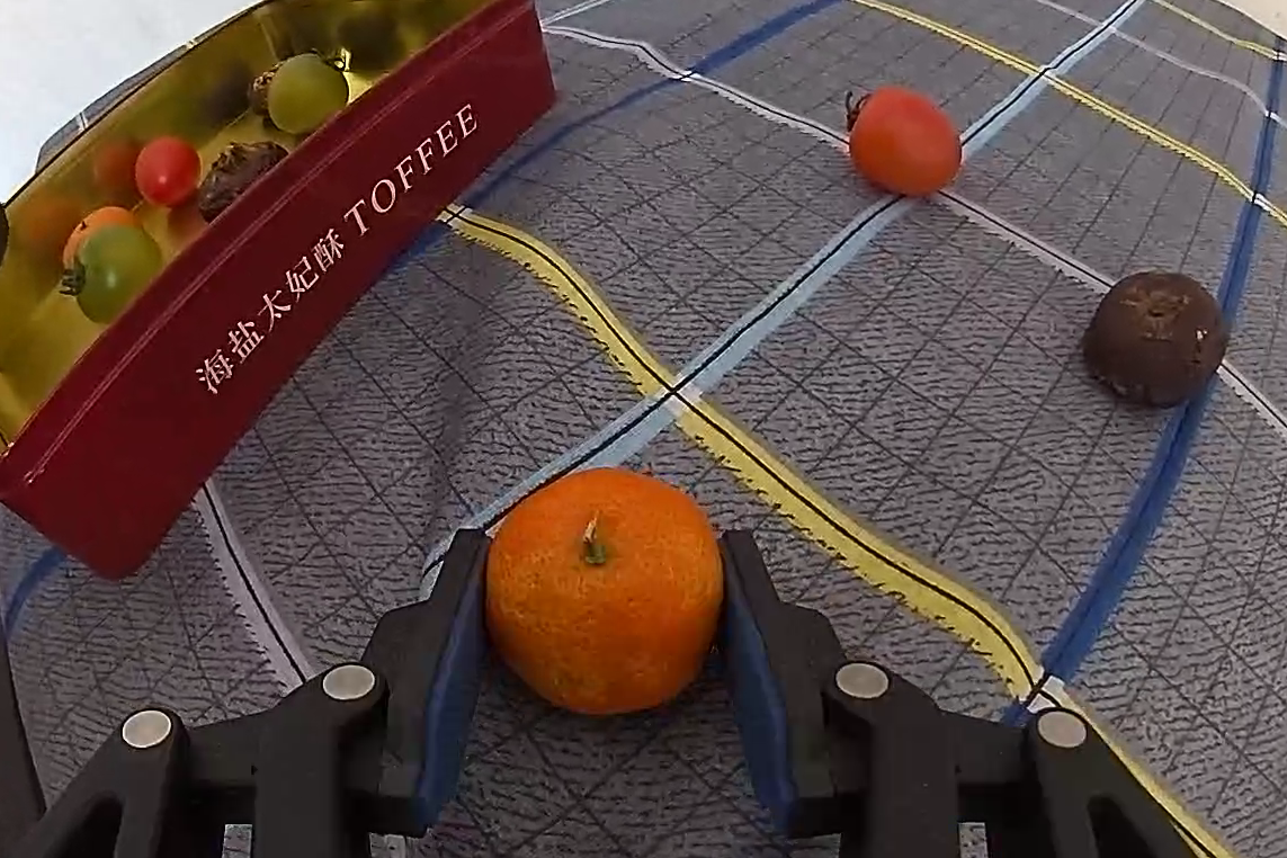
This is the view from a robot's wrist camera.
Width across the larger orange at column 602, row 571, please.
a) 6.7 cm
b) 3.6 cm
b
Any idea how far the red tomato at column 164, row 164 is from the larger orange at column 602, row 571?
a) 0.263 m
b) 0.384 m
a
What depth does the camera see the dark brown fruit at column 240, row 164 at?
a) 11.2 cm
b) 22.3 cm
b
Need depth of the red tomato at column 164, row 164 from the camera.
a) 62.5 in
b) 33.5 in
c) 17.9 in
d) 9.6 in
d
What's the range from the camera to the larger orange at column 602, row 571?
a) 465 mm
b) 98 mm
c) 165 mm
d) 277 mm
b
